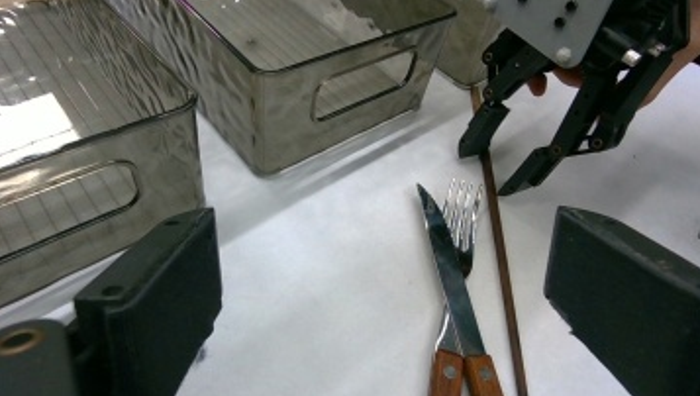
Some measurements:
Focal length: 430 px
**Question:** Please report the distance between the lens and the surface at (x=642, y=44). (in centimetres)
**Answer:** 19.6 cm

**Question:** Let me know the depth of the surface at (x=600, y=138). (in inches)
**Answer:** 8.9 in

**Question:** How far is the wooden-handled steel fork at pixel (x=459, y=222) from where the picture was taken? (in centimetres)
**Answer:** 26.3 cm

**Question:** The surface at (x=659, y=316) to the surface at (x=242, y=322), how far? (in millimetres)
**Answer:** 172 mm

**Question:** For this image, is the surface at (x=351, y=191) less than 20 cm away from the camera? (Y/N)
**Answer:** N

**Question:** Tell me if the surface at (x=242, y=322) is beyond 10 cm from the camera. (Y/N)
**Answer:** Y

